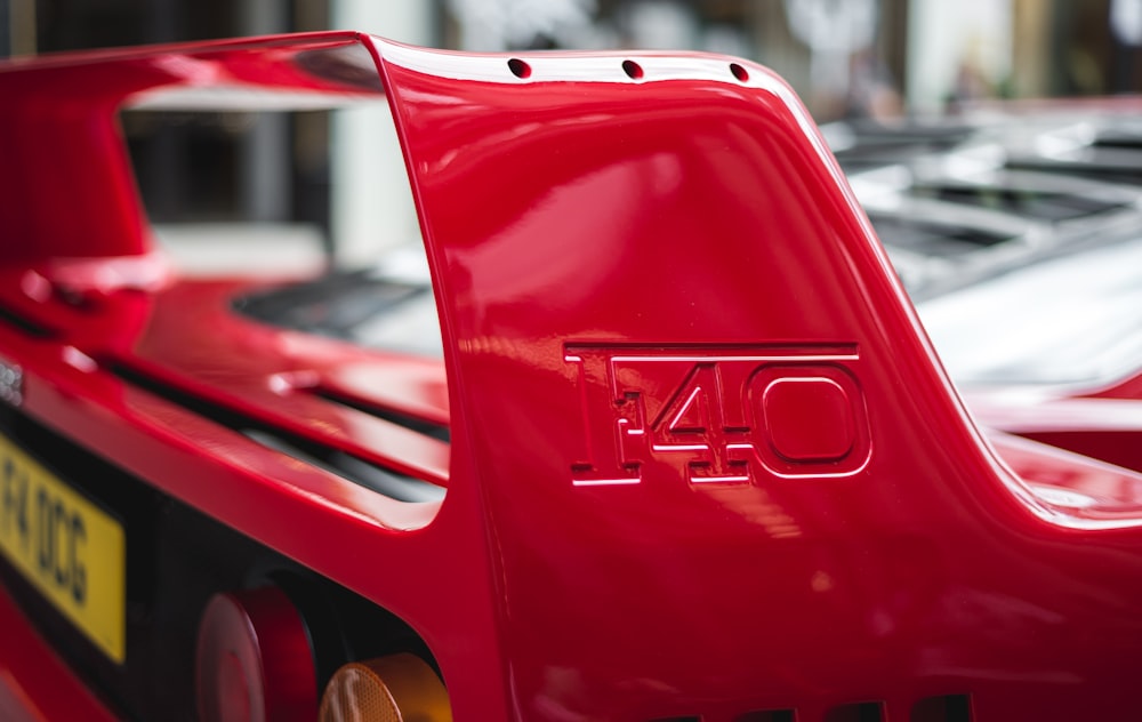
**If you measured the embossed f40 badge at x=720, y=412 with a tape, what would you get along its longest side? [centimetres] A rough figure will do. Answer in JSON.**
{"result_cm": 18}

**please estimate depth for the embossed f40 badge at x=720, y=412
[centimetres] A rough figure will do. Answer in JSON.**
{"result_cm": 110}

